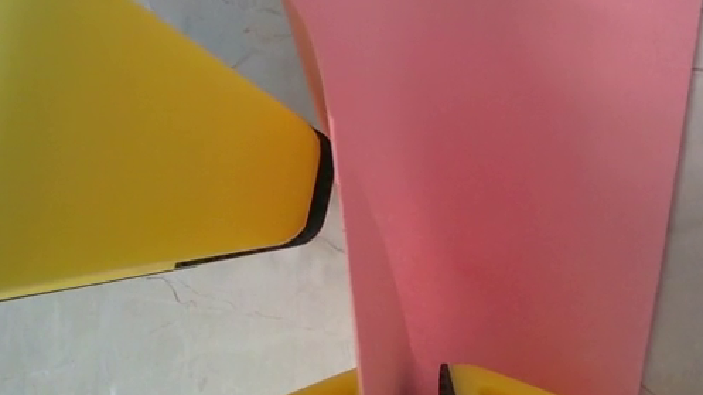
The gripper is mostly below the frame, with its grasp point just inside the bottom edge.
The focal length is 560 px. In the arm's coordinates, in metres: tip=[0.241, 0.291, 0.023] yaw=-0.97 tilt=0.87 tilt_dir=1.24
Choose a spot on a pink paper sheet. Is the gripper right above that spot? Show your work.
Pink paper sheet: pixel (498, 14)
Going straight down, the gripper lands at: (463, 381)
Gap right in the picture ≈ 0.013 m
Gap up in the picture ≈ 0.070 m
Picture right, in the arm's axes = (cos(yaw), sin(yaw)) = (cos(-0.97), sin(-0.97)) = (0.565, -0.825)
Picture up, in the arm's axes = (-sin(yaw), cos(yaw)) = (0.825, 0.565)
Move = gap right · picture right + gap up · picture up = 0.013 · (0.565, -0.825) + 0.070 · (0.825, 0.565) = (0.065, 0.029) m
Goal = tip + move = (0.241, 0.291) + (0.065, 0.029) = (0.306, 0.320) m
Length of the move = √(0.065² + 0.029²) = 0.071 m
Lined up (within 0.02 m)? 0.071 ≥ 0.02, so no
